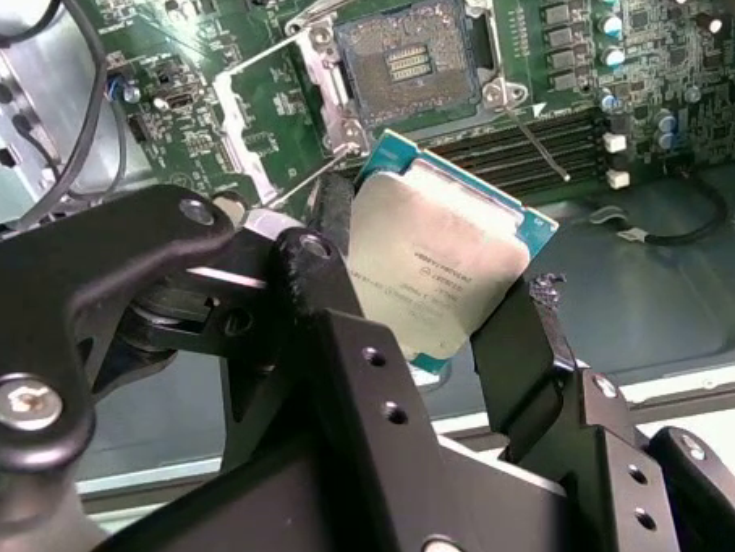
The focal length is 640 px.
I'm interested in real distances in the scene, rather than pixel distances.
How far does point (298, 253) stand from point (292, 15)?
21.9 centimetres

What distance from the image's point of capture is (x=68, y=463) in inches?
2.39

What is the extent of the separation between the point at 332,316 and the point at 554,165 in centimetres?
26.3

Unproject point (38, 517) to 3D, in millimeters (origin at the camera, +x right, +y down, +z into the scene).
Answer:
(-31, 23, 61)

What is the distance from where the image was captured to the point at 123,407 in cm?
29.8

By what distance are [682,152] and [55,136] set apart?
32.8 centimetres

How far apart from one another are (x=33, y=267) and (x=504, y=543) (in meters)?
0.066

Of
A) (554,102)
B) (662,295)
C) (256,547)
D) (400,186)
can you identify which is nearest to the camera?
(256,547)

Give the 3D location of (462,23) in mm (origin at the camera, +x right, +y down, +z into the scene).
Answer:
(43, -114, 289)

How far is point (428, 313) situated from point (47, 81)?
10.79 inches

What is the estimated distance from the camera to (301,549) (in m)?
0.064

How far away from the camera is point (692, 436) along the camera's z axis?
11.3cm

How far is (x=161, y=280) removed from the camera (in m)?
0.100

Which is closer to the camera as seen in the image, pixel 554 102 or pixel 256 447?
pixel 256 447

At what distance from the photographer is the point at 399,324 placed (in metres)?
0.152

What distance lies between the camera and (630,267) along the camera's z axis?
286 millimetres

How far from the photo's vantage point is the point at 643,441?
0.373ft

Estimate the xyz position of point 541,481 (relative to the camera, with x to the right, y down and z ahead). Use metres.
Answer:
(0.025, 0.030, 0.091)

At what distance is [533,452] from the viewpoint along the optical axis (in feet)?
0.376

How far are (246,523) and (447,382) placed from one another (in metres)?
0.197

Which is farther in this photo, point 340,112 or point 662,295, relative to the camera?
point 340,112

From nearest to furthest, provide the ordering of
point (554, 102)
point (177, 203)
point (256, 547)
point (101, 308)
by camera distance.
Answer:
1. point (256, 547)
2. point (101, 308)
3. point (177, 203)
4. point (554, 102)

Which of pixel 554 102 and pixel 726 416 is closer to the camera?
pixel 726 416
